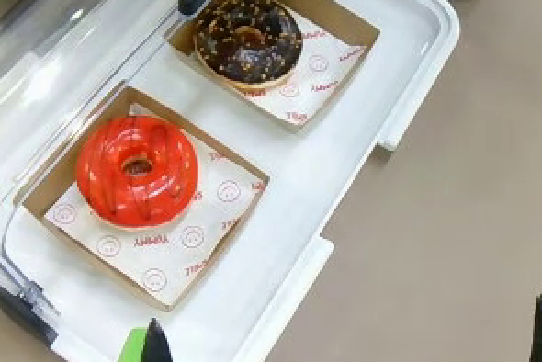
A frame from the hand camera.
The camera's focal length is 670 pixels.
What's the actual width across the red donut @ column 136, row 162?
For the red donut @ column 136, row 162, the width is 91 millimetres.
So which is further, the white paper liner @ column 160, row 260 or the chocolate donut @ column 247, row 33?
When the white paper liner @ column 160, row 260 and the chocolate donut @ column 247, row 33 are compared by camera distance, the farther is the chocolate donut.
